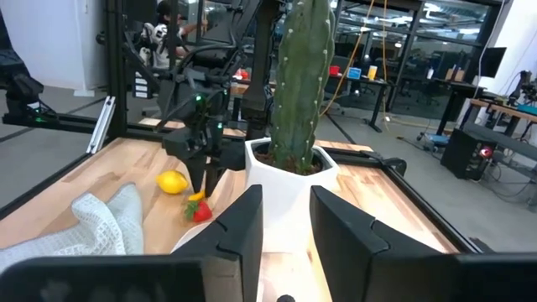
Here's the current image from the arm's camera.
**Which direction, right or left, would a robot push the green cactus to get it to the lemon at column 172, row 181?**
left

**Along the horizontal axis of the image, is the lemon left or right of the white hexagonal pot at column 286, row 185?**
left

**Is the strawberry at column 198, row 212 small enough across to fit between gripper fingers set to 1.7 cm? Write 1 for yes and 0 for no.**
0

**Which way must the strawberry at column 198, row 212 move to reach the white hexagonal pot at column 286, row 185, left or right?**
right

**If the green cactus were slid to the lemon, which way would it move in the image, down or up?**
down

**which direction in depth does the green cactus travel to get to the lemon: farther from the camera or closer to it?**
farther

**If the gripper fingers can only open to 6.5 cm, is the lemon narrow enough to fit between them? Write 1 for yes and 0 for no.**
1

**Up or down in the image: which way must the white hexagonal pot at column 286, row 185 move to reach the green cactus?**
up

